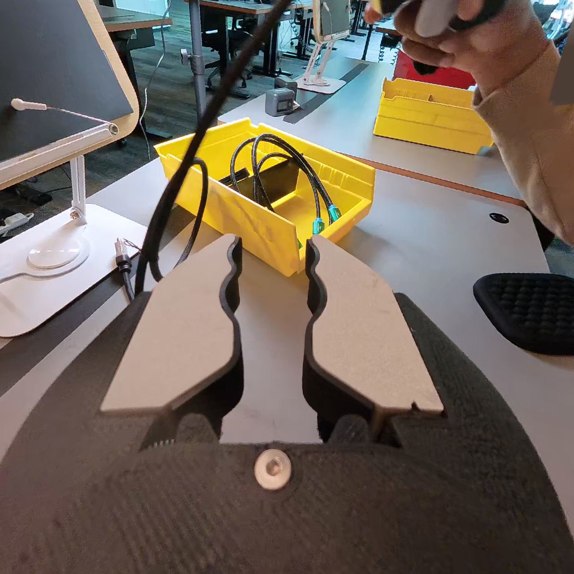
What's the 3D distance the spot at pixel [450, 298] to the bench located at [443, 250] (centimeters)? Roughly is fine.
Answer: ~11 cm.
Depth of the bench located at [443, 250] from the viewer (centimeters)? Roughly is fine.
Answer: ~52 cm.
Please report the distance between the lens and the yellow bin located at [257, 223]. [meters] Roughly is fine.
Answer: ~0.40 m.
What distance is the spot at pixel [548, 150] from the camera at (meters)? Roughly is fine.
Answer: ~0.33 m.
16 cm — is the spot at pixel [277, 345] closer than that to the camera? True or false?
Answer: False.
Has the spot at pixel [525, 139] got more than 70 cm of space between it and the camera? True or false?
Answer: False.
